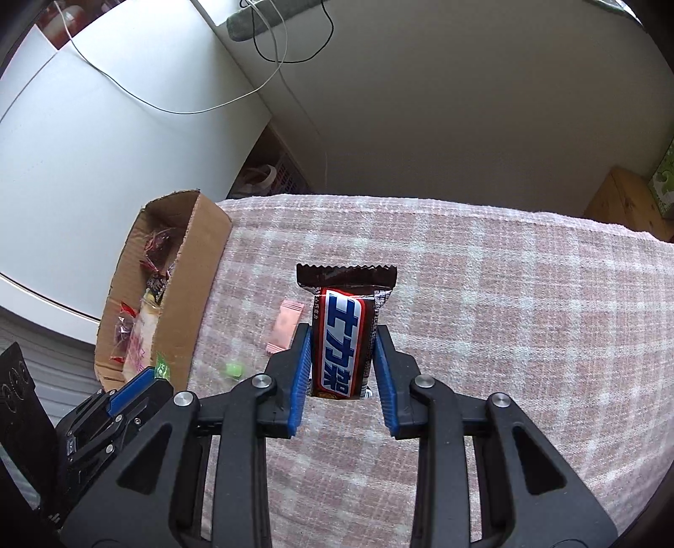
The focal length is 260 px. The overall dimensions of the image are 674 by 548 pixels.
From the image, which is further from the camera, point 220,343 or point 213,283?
point 213,283

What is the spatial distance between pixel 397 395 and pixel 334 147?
0.687 meters

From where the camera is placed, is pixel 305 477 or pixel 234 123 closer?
pixel 305 477

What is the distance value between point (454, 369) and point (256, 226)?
23.9 cm

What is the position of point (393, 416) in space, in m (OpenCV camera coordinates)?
(0.017, 0.047, 0.070)

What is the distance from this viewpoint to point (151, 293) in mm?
286

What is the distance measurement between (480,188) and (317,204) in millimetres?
577

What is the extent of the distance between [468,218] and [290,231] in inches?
6.67

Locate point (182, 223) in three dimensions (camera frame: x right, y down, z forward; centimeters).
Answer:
(-22.5, -6.2, 32.2)

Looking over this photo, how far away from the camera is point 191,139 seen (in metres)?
0.416

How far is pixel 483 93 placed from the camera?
14.95 inches

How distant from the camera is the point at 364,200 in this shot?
244 millimetres

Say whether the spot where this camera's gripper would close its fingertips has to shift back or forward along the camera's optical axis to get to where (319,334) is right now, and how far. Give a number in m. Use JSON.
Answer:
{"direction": "back", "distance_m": 0.021}

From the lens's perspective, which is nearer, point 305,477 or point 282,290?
point 305,477

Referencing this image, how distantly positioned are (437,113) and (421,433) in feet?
1.934

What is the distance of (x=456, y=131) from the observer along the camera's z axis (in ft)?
1.624

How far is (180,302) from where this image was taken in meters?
0.220

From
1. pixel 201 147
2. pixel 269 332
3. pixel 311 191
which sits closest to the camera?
pixel 269 332

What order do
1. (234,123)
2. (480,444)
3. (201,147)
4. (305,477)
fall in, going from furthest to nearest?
(234,123) → (201,147) → (305,477) → (480,444)

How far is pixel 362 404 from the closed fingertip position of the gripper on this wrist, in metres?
0.082

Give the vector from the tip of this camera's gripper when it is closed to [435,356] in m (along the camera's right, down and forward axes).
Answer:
(0.068, 0.029, 0.040)

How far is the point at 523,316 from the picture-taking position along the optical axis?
155 mm

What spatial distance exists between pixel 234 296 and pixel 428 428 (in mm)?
233

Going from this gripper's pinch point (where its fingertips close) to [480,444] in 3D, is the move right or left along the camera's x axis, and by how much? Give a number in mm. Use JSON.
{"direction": "right", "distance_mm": 45}

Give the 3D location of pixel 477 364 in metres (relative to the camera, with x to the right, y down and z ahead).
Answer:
(0.099, 0.070, 0.156)

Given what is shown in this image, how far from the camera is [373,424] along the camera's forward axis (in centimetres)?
16.5

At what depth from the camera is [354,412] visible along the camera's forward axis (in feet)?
0.566
